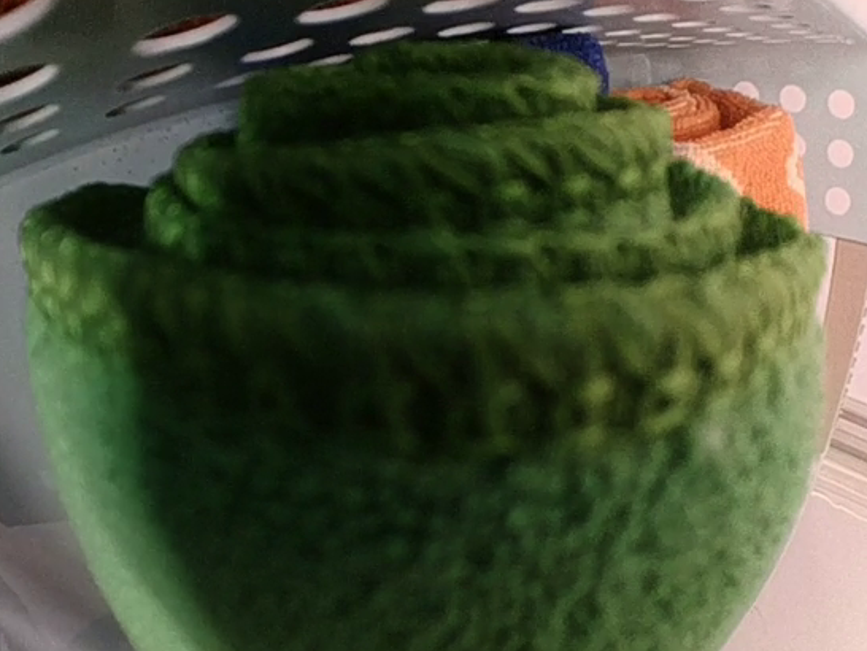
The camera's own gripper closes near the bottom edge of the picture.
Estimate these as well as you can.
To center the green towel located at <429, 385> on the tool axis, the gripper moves 0.3 cm to the right and 6.7 cm up.
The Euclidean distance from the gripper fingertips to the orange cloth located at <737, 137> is 12.9 cm.
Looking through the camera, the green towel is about 4.4 cm away.
